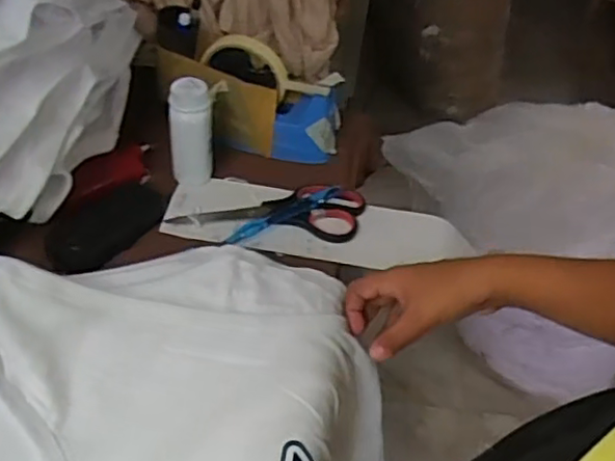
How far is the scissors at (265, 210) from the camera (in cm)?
61.3
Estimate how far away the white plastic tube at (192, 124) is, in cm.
61.0
